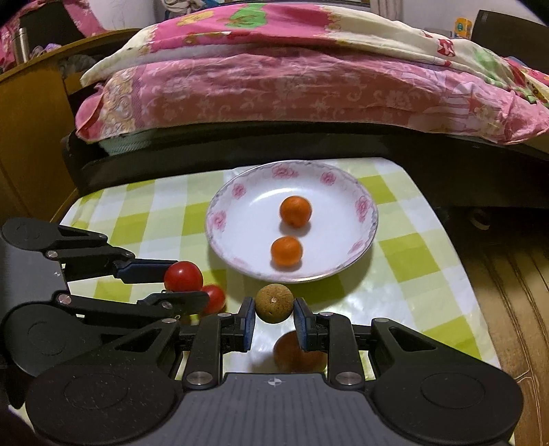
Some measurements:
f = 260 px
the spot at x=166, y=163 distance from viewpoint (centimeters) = 36
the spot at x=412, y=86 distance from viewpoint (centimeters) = 29
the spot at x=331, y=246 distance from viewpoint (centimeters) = 26
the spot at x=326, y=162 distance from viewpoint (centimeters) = 36
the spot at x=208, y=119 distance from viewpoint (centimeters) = 33
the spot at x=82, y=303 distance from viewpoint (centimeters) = 9
